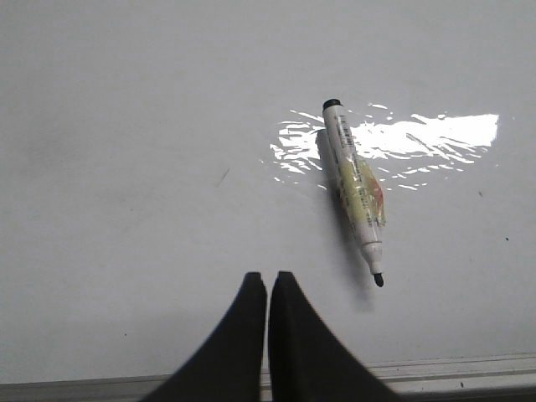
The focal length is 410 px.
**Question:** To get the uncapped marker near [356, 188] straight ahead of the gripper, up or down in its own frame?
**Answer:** down

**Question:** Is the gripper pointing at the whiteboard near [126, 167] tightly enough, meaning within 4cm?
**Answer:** No

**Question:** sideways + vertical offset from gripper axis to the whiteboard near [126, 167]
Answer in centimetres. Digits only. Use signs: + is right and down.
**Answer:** -9.9, 2.2

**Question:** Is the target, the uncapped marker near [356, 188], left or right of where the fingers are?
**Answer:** right

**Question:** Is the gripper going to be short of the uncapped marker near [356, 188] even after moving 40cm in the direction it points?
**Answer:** No

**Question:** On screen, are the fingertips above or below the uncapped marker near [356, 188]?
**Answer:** Below

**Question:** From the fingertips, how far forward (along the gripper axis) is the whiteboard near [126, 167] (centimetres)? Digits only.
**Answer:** 18.7

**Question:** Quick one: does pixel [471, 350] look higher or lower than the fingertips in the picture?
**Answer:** Lower

